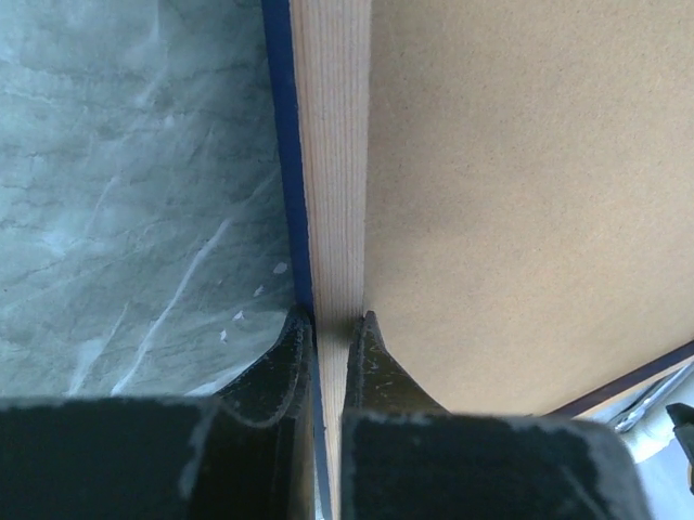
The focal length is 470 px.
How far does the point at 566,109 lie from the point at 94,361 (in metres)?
0.157

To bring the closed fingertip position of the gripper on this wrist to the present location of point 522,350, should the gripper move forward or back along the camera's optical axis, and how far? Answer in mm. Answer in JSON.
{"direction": "forward", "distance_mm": 82}

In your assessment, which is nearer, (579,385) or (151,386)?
(151,386)

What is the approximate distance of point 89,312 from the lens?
122 millimetres

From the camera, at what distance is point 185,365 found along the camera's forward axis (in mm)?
149

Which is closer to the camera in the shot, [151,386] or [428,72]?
[428,72]

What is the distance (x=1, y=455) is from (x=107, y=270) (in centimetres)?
9.1

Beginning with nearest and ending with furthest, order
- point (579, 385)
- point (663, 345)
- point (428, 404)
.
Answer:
point (428, 404)
point (579, 385)
point (663, 345)

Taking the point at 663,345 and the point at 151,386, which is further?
the point at 663,345

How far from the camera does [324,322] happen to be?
0.128 meters

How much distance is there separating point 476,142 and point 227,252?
3.00 inches

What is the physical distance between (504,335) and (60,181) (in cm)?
18.1

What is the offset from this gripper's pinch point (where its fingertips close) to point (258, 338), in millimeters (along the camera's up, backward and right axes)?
(-8, -7, -28)

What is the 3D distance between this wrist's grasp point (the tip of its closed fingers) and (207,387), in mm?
54

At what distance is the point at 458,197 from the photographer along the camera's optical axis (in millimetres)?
142

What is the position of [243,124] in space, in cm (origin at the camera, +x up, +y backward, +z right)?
(3.1, -10.6, -2.3)

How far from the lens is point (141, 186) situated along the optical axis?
0.105 metres

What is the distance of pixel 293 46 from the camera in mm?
88

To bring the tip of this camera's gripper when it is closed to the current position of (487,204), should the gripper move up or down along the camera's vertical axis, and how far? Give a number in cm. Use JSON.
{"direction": "up", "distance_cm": 3.6}

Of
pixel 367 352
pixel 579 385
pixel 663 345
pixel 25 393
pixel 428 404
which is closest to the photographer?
pixel 428 404

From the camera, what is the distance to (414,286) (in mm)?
161

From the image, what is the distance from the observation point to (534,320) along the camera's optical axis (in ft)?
0.708

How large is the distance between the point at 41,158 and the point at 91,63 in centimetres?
2.2

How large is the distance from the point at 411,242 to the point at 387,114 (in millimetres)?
45

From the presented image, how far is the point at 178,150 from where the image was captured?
0.103 m

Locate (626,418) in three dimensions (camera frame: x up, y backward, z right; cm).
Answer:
(-16.5, -47.3, 29.1)

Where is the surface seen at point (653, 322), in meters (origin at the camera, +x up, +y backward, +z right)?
(-0.041, -0.299, 0.201)
